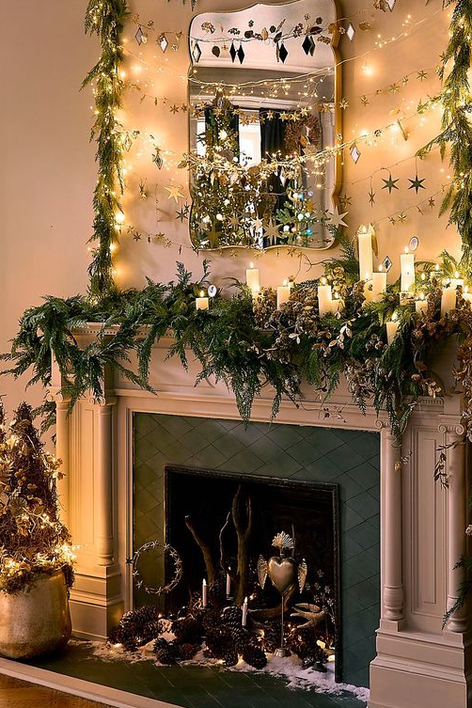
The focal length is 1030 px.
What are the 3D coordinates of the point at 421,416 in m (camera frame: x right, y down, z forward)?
(0.62, 0.21, 3.44)

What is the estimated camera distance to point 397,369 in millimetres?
3267

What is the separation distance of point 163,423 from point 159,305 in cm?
53

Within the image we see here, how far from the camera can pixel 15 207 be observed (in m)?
4.91

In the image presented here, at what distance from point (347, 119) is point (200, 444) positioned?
1382mm

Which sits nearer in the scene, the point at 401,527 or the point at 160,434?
the point at 401,527

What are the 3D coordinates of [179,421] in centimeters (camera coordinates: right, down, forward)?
(-23, 27, 415)

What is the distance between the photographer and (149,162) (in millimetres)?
4257

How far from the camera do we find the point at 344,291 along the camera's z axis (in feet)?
11.7

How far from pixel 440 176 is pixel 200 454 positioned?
144cm

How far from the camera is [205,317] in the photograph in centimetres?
377

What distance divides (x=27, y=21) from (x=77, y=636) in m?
2.78

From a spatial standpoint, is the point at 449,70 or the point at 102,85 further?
the point at 102,85

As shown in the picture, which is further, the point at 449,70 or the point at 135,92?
the point at 135,92

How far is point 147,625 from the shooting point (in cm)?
414

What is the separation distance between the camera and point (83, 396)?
4.31m

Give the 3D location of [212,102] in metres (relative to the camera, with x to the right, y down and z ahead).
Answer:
(-0.09, -0.99, 4.02)

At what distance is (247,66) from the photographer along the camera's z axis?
3915 mm

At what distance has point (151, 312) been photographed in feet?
12.9

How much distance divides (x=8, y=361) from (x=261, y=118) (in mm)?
1862

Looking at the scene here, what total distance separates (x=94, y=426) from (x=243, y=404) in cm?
88
